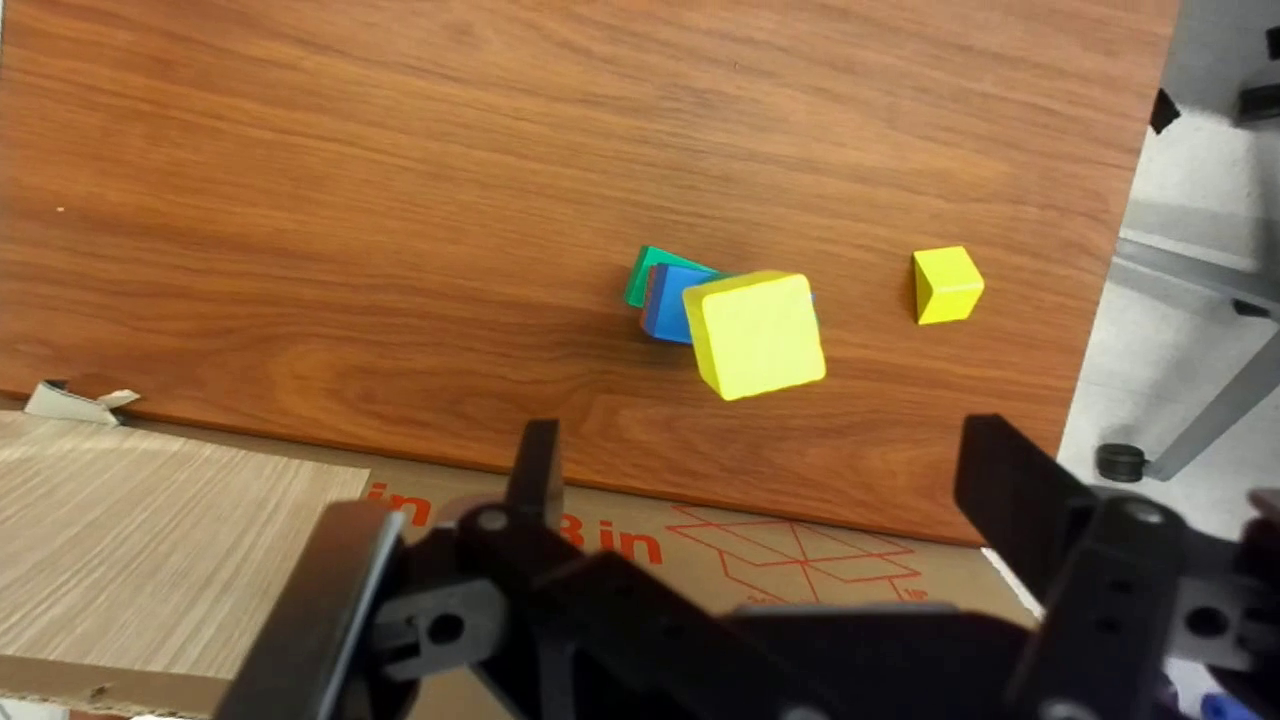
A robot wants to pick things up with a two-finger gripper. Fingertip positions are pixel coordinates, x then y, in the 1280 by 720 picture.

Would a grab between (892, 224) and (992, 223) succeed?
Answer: No

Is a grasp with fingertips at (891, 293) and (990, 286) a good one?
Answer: Yes

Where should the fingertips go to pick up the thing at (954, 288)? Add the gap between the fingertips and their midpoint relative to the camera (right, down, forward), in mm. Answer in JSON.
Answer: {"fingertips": [[881, 289], [999, 279]], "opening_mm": 70, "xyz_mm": [170, -43, 414]}

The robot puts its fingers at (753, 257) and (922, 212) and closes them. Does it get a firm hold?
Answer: No

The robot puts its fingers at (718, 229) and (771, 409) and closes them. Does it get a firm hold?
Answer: Yes

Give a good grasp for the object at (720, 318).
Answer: [[647, 343], [818, 304]]

